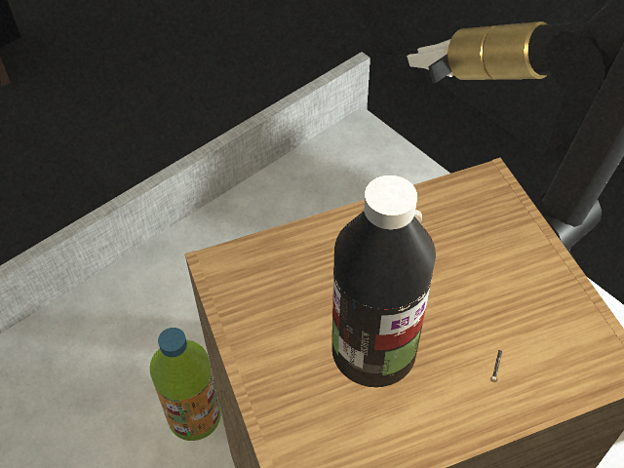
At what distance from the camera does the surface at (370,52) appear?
287 cm
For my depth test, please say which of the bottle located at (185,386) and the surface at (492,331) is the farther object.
The bottle located at (185,386)
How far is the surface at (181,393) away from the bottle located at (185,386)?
1 cm
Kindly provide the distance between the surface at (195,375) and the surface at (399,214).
51 cm
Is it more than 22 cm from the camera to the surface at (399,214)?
Yes
